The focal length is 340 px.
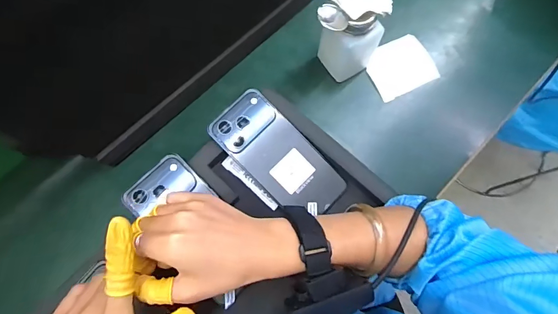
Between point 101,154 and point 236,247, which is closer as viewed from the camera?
point 236,247

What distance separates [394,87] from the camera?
44.5 cm

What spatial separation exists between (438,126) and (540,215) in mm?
1060

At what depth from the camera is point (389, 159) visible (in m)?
0.432

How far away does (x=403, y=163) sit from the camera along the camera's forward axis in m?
0.431

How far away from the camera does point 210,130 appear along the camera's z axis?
382mm

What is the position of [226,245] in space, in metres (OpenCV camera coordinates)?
(-0.040, 0.068, 0.264)

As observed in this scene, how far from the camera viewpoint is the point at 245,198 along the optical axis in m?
0.391

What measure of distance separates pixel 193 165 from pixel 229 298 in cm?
14.9

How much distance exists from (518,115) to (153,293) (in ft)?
2.546

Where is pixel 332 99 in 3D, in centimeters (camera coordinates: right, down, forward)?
(6.9, -7.3, 43.7)

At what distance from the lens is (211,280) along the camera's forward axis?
26.2 cm

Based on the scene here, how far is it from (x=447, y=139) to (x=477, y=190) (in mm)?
917

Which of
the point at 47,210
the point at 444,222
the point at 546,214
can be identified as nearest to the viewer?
the point at 444,222

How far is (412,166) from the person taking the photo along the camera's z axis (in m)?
0.429

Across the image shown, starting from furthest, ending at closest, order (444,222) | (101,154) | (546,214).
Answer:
(546,214)
(101,154)
(444,222)

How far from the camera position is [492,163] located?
1.203 meters

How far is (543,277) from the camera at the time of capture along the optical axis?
23.3 cm

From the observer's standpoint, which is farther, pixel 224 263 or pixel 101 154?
pixel 101 154

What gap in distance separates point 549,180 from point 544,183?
17mm

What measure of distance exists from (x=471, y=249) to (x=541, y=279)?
5.1cm

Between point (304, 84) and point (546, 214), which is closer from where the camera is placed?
point (304, 84)

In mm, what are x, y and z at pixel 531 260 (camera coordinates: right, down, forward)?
(197, 81, 267)
